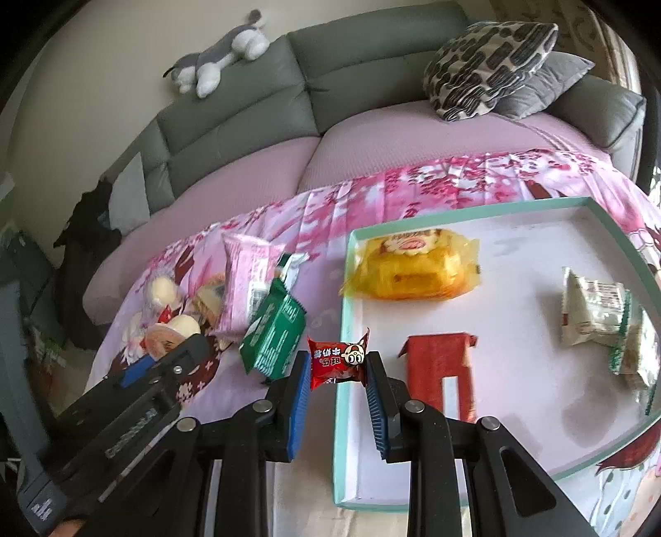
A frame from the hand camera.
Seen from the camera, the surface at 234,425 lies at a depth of 7 cm.
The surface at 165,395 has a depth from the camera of 9 cm.
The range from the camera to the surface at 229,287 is 21 cm.
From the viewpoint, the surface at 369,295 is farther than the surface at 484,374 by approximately 5 cm.
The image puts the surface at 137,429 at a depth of 7 cm.
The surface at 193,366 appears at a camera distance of 14 cm.
